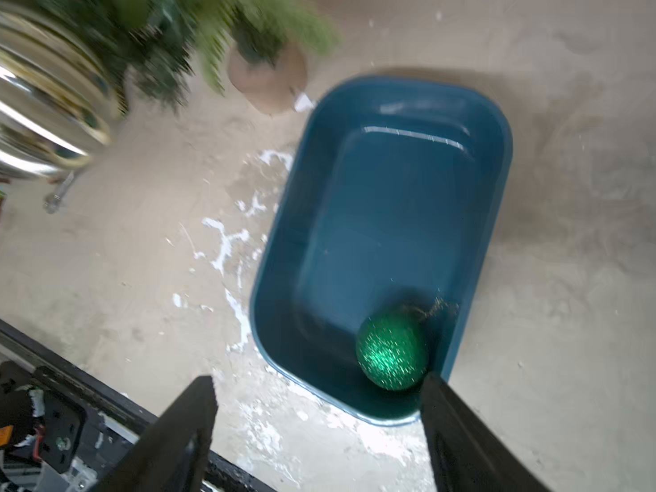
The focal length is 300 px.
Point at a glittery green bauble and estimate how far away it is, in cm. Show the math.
Position in the image: (390, 340)
Edge pixels: (358, 360), (425, 342)
Size in pixels = √((425 - 358)² + (360 - 342)²) = 69 px
Real size ≈ 5.4 cm
Depth = focal length · real size / size in pixels = 300 · 5.4 / 69 = 23.5 cm
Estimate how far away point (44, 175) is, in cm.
14.4
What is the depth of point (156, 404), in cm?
36.0
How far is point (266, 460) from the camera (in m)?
0.30
